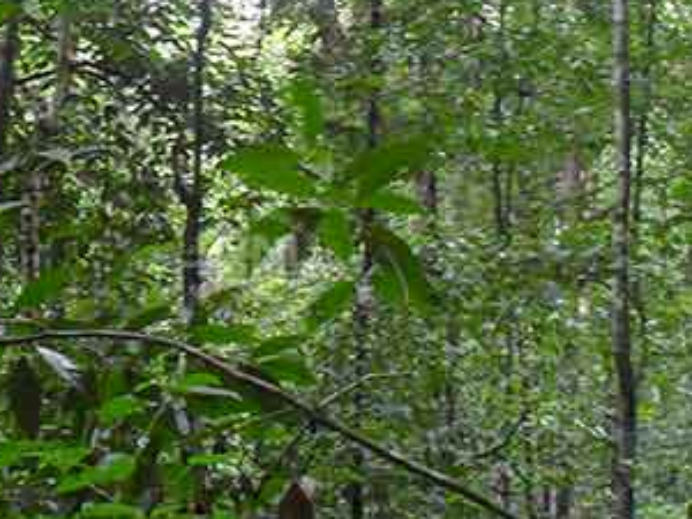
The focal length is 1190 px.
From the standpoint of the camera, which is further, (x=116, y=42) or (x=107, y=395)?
(x=116, y=42)

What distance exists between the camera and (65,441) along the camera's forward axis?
135 centimetres

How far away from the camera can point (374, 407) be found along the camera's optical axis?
3.09 metres

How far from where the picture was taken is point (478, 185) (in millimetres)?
7147

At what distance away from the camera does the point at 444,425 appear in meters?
3.60

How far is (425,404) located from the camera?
11.5 feet

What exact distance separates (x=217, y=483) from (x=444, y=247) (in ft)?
7.56

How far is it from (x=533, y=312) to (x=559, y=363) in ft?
6.25

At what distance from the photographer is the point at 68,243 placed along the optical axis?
2.93 meters

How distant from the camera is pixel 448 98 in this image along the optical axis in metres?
4.16

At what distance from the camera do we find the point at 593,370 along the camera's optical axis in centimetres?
732

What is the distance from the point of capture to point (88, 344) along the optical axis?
1.54 m

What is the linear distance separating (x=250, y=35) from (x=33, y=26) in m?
1.21

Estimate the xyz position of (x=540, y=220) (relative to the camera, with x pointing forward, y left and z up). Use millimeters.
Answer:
(5068, -809, 164)

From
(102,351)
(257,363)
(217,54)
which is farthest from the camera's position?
(217,54)

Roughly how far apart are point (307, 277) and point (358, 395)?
7.20 ft

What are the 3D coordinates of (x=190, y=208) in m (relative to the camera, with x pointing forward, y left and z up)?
(3.50, 0.46, 0.15)

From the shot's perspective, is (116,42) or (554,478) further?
(554,478)

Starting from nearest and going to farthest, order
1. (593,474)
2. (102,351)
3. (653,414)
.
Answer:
1. (102,351)
2. (593,474)
3. (653,414)

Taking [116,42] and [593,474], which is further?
[593,474]

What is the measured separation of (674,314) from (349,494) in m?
3.57

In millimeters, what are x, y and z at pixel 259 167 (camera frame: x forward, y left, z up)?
(1043, 76, 81)

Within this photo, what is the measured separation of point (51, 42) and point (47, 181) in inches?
49.0
